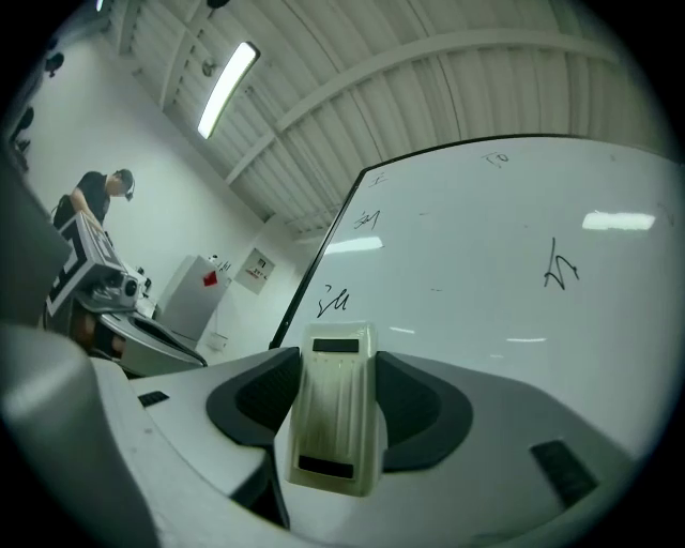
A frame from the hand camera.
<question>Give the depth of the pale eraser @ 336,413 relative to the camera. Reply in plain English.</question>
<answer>Seen from the camera, the pale eraser @ 336,413 lies at a depth of 7.5cm.</answer>
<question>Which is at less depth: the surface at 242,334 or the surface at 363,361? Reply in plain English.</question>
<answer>Comparing how far the surface at 242,334 and the surface at 363,361 are from the camera, the nearer is the surface at 363,361.</answer>
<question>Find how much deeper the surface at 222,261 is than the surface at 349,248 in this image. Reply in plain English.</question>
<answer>Seen from the camera, the surface at 222,261 lies further off than the surface at 349,248 by about 192.6cm.</answer>
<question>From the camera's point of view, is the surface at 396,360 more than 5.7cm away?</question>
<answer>Yes</answer>
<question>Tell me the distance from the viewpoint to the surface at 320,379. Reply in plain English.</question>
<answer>The z-distance from the camera to the surface at 320,379 is 8.6cm.</answer>
